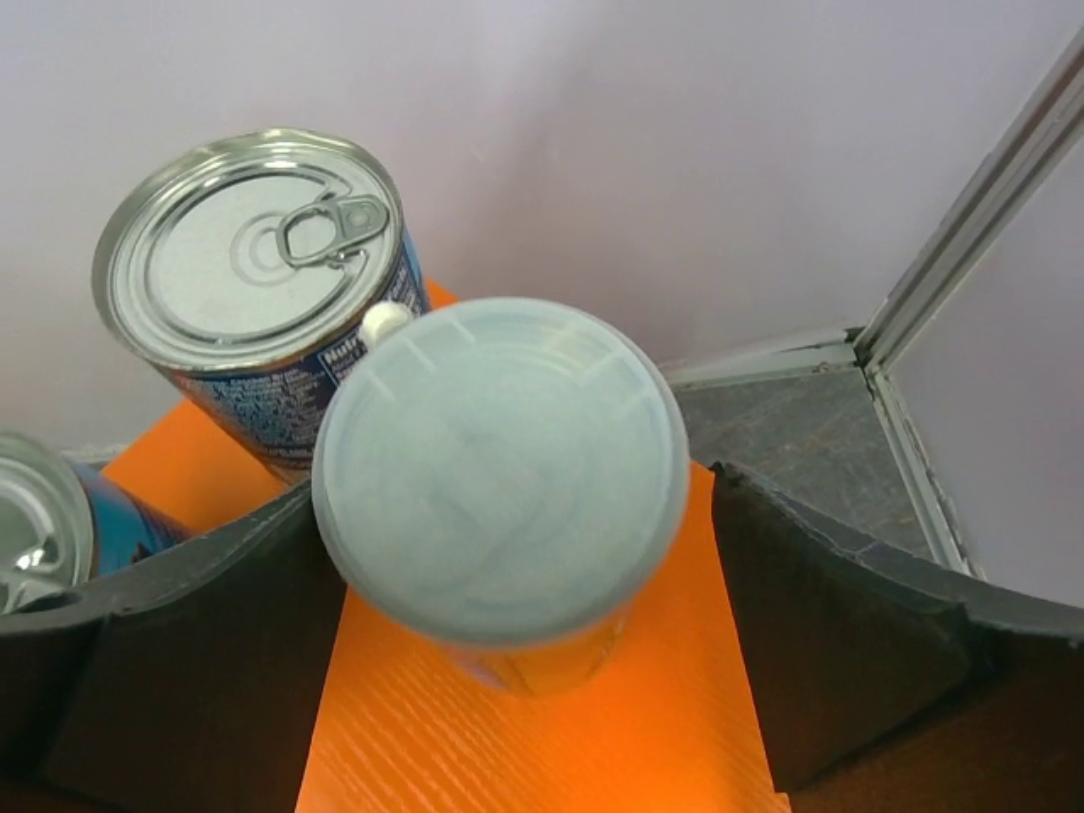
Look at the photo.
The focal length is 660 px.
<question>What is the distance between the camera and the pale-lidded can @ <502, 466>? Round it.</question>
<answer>around 5 in</answer>
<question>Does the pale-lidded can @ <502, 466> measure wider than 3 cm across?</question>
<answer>yes</answer>
